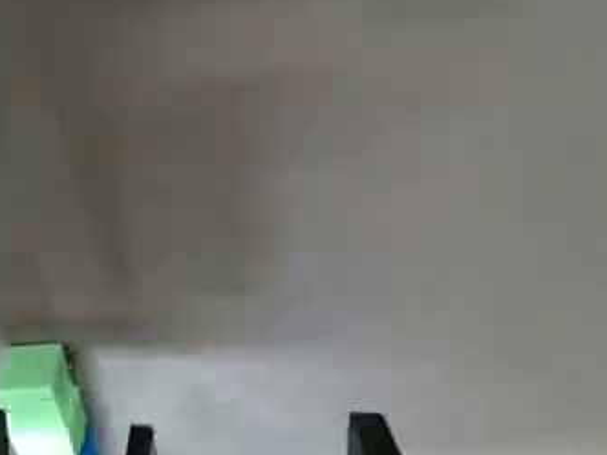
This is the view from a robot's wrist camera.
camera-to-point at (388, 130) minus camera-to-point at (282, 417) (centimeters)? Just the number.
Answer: -6.0
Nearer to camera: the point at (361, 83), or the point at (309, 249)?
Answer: point at (361, 83)
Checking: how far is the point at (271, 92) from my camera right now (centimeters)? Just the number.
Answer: 17.7
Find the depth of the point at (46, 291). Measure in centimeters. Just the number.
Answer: 20.9
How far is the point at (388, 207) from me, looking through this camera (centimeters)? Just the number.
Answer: 20.0
